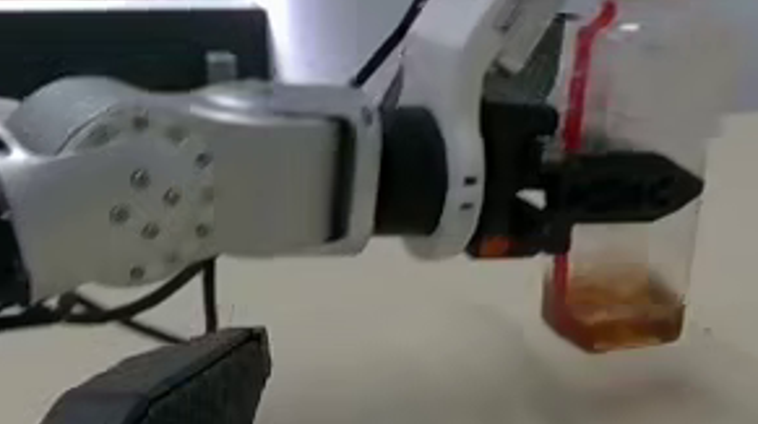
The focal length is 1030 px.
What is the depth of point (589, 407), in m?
0.41
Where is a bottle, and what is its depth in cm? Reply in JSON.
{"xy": [647, 68], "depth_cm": 37.3}
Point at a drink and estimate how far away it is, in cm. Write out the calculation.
Pixel: (613, 308)
Opposite edges: (543, 317), (683, 301)
Span in the image = √((683 - 543)² + (317 - 301)²) = 141 px
Physical span ≈ 5.9 cm
Distance = focal length · physical span / span in the image = 1030 · 5.9 / 141 = 43.1 cm
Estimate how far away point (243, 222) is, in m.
0.32
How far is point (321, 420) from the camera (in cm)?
39.3
